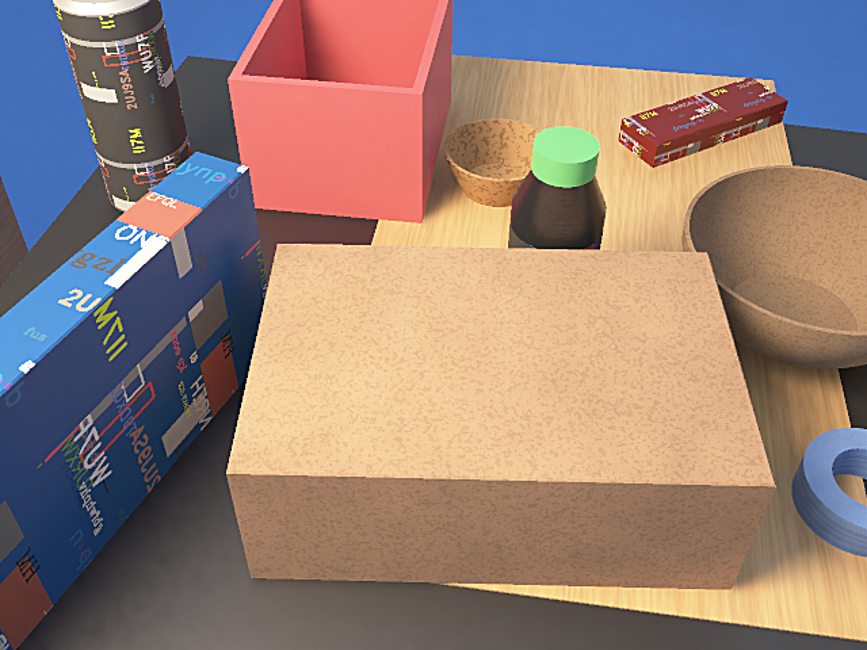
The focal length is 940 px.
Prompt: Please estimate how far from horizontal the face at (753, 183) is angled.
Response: about 82 degrees

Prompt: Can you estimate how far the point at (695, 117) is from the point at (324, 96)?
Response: about 254 millimetres

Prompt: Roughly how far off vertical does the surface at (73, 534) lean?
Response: about 0 degrees

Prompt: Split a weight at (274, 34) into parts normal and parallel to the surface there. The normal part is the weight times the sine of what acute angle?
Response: about 1 degree

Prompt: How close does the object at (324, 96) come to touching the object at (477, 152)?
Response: about 7 millimetres

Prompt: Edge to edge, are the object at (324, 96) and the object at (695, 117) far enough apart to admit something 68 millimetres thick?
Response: yes

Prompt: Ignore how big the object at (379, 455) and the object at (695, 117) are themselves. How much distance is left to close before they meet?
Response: about 171 millimetres

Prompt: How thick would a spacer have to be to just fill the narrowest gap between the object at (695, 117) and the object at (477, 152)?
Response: about 64 millimetres

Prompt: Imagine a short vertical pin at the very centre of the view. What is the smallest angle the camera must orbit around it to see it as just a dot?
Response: about 46 degrees

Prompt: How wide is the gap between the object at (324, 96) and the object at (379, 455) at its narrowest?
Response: about 110 millimetres

